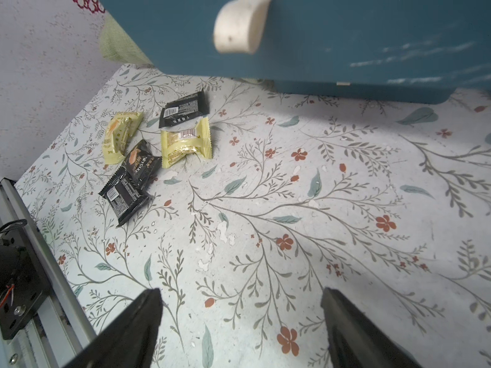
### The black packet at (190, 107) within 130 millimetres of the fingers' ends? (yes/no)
no

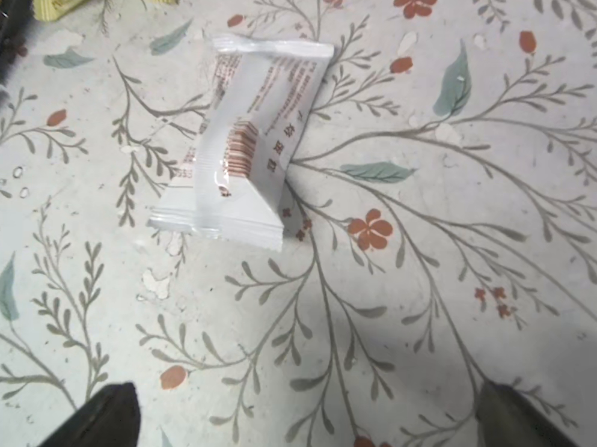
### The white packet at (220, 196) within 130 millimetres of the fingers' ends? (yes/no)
yes

